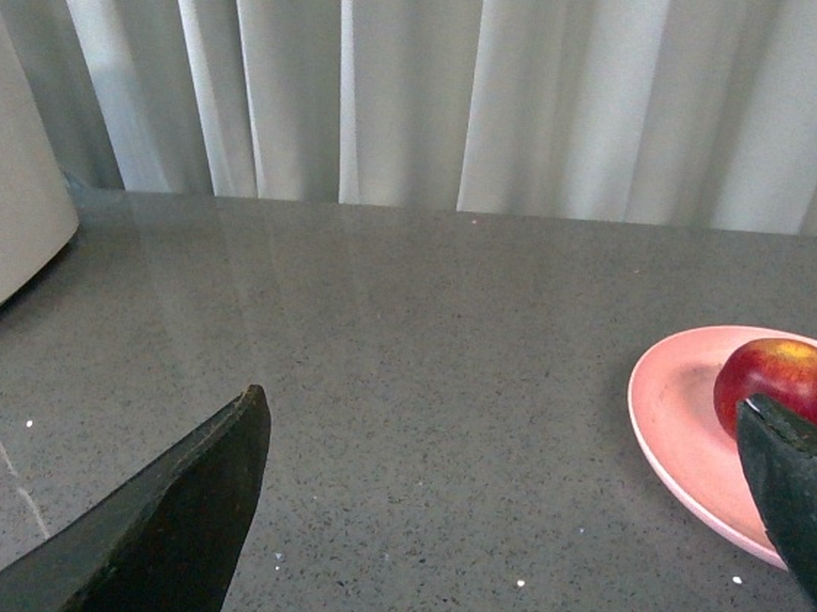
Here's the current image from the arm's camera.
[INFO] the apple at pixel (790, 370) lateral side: right
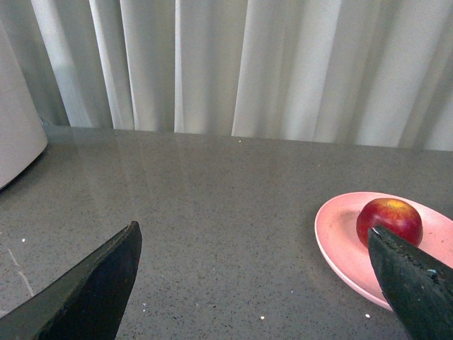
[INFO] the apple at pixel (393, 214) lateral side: right
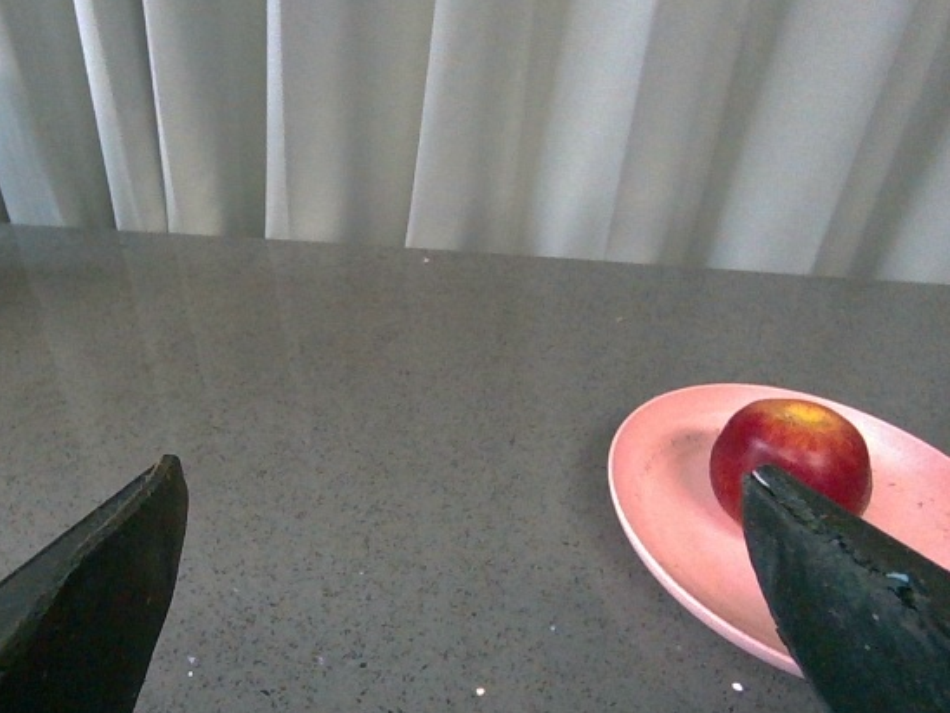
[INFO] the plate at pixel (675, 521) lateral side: right
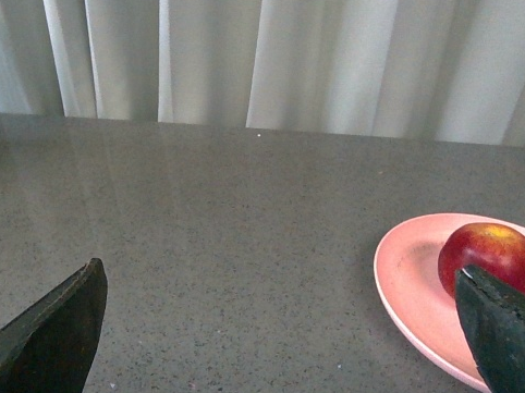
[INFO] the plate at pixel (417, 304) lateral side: right
